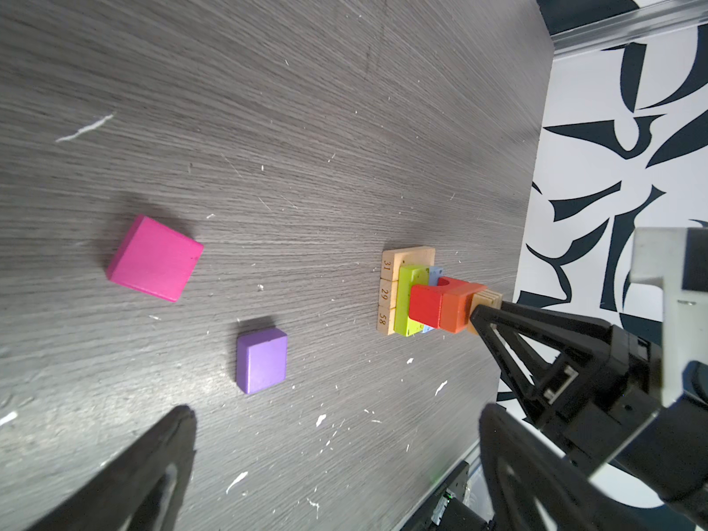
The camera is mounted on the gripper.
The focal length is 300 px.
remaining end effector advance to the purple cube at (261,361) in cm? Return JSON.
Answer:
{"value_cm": 7.5}
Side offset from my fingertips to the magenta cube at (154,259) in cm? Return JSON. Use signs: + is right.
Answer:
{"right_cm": -8.0}
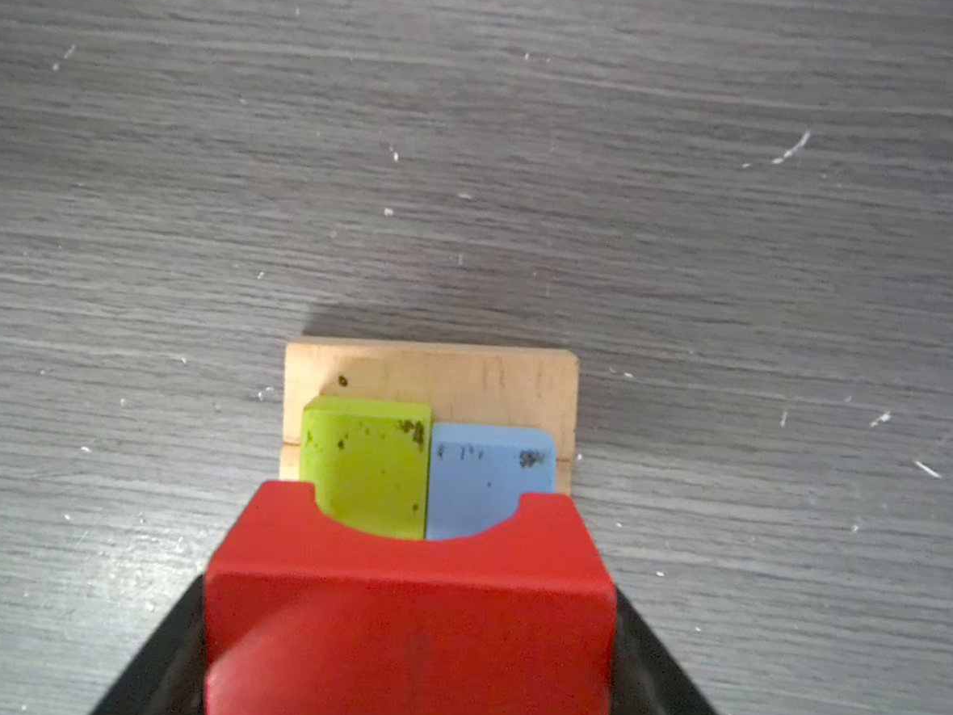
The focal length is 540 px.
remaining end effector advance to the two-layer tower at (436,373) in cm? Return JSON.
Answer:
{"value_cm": 5.1}
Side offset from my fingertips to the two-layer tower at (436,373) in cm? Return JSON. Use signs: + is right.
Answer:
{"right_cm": 0.4}
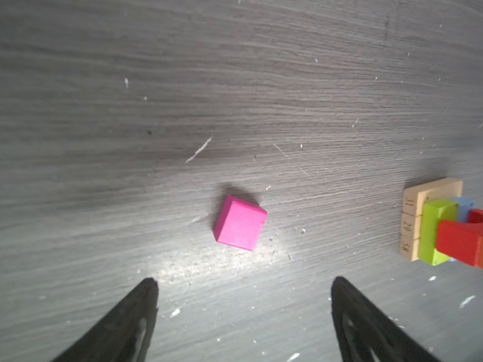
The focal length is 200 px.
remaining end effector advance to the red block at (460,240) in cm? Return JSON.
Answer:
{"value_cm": 7.6}
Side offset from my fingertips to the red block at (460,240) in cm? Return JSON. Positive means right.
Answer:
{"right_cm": 19.9}
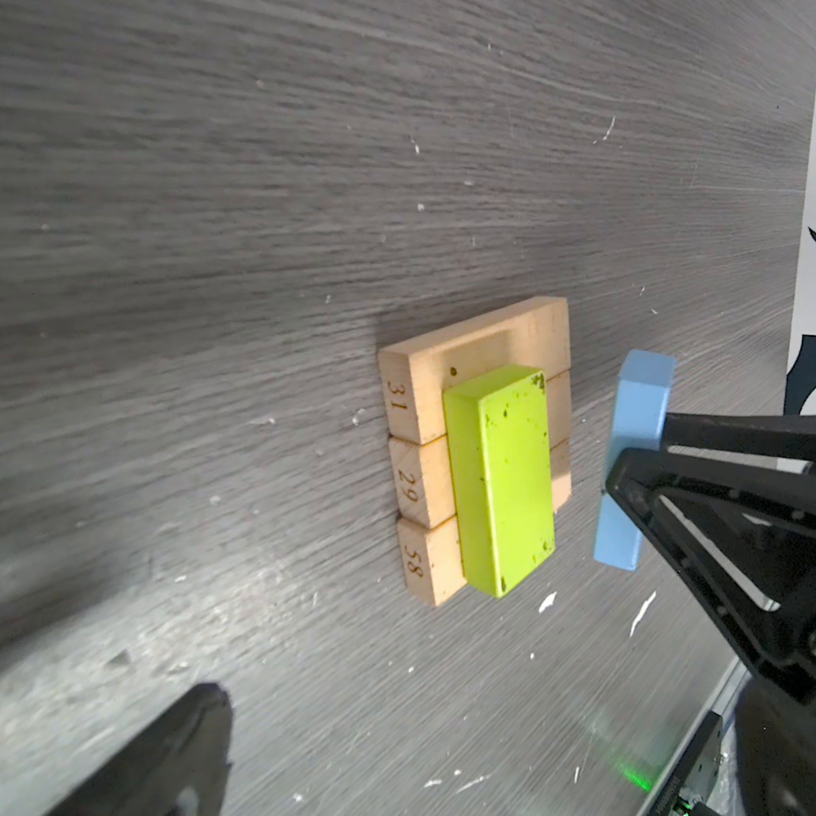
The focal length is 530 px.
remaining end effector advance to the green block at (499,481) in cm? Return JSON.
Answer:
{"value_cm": 6.6}
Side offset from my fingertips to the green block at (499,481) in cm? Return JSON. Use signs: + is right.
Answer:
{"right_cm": 0.8}
